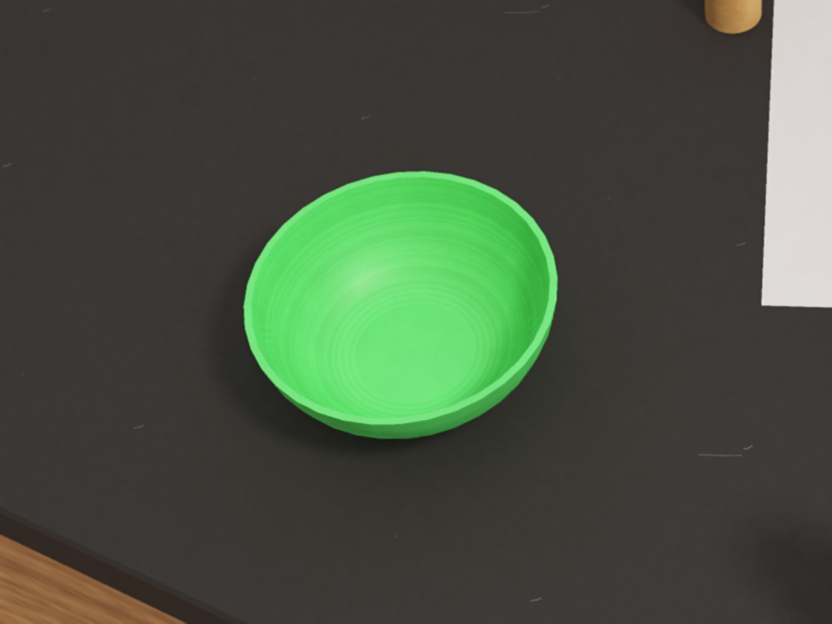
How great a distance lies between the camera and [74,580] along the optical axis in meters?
1.922

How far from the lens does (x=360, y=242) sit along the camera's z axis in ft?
2.843

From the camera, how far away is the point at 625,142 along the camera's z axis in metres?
0.909

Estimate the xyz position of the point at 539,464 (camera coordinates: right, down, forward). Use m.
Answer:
(0.052, 0.063, 0.810)

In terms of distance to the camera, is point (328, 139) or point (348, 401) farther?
point (328, 139)

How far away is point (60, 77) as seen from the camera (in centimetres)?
98.8

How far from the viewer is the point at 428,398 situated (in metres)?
0.833

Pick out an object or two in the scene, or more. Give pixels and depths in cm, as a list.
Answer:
- bowl [401,303]: 86.6 cm

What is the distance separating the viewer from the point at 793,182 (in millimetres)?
881

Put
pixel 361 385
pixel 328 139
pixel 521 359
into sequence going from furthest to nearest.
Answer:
pixel 328 139, pixel 361 385, pixel 521 359

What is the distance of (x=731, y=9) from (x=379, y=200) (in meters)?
0.204

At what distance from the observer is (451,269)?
865 millimetres

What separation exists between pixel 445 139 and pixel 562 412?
16.8cm

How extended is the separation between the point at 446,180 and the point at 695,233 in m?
0.116

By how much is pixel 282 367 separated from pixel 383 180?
9.5 cm

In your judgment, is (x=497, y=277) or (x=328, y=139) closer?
(x=497, y=277)

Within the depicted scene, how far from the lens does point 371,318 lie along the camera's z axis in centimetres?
86.3

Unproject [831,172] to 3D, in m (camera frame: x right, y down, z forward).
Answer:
(0.189, -0.064, 0.882)
